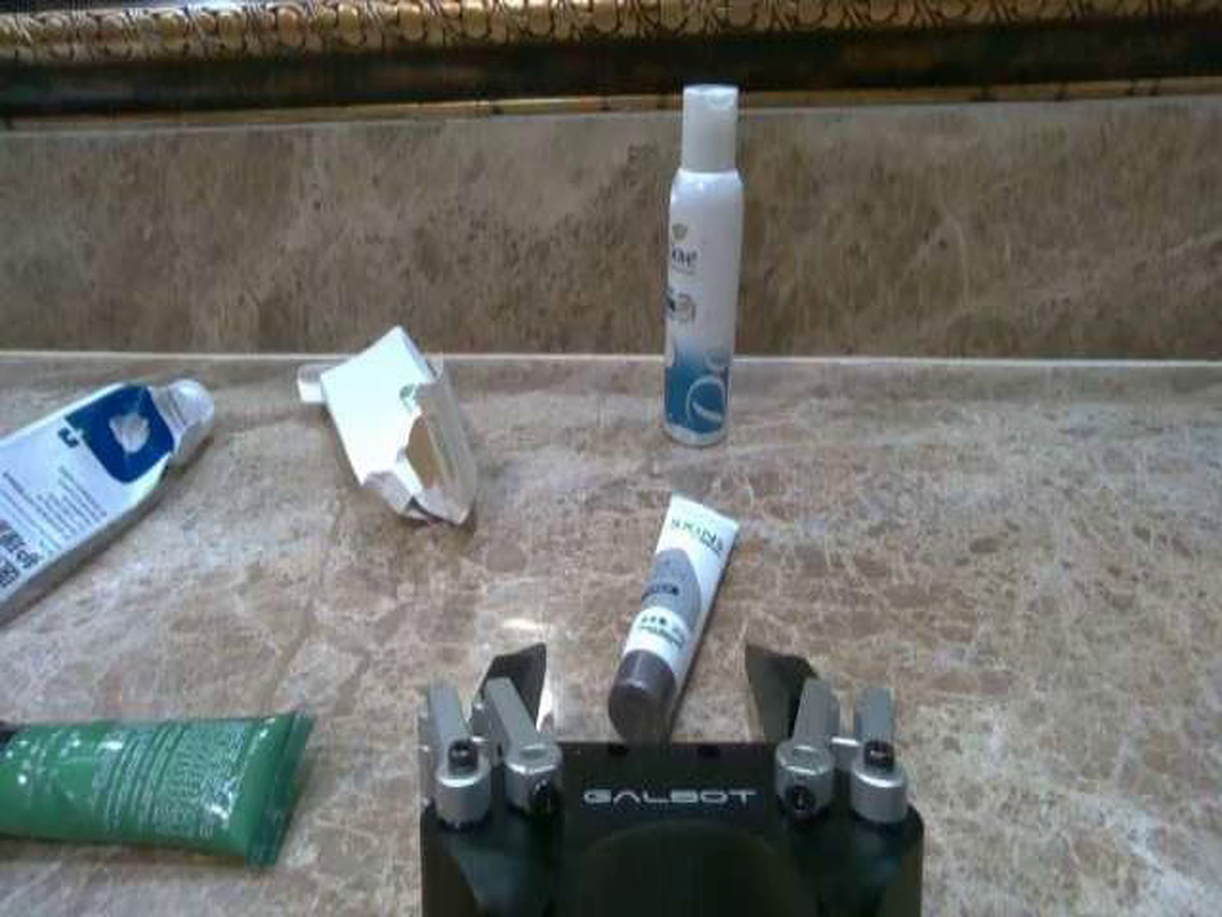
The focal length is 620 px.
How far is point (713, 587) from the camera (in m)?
0.255
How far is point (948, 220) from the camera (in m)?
0.385
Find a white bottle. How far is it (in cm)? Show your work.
Pixel: (707, 191)
Endpoints: (669, 263), (739, 266)
Size in pixels = √((739 - 669)² + (266 - 263)²) = 70 px
True size ≈ 3.6 cm
Distance from the camera = focal length · true size / size in pixels = 620 · 3.6 / 70 = 31.9 cm
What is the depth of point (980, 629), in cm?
24.3
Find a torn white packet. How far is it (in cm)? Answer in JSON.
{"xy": [388, 400], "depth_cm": 33.2}
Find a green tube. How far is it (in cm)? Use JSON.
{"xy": [193, 784], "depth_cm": 18.7}
